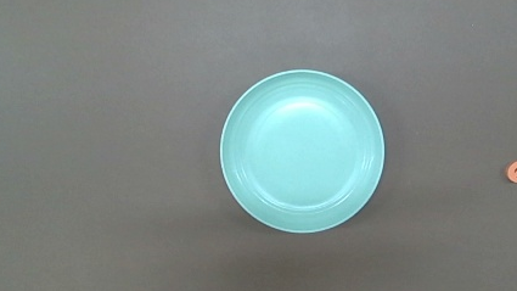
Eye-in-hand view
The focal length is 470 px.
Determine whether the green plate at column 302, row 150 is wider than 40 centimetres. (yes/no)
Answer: No
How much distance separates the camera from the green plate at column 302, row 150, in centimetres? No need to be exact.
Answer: 58 centimetres
